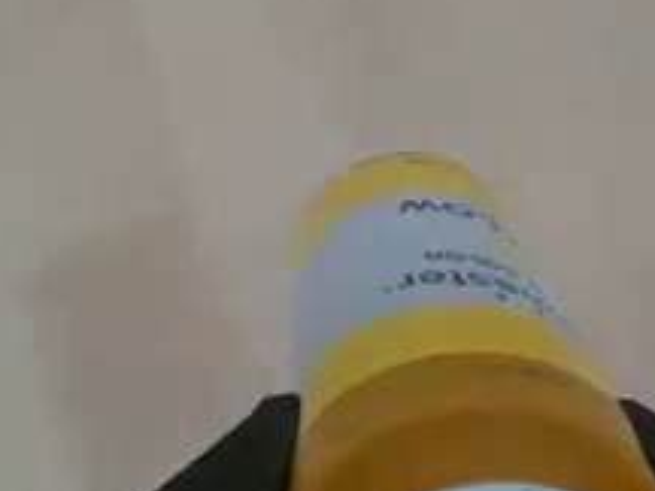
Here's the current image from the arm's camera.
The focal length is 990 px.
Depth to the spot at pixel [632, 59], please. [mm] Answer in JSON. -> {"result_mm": 241}
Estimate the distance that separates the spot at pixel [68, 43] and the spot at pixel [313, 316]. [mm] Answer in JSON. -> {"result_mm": 164}
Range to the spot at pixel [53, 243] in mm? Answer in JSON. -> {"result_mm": 249}
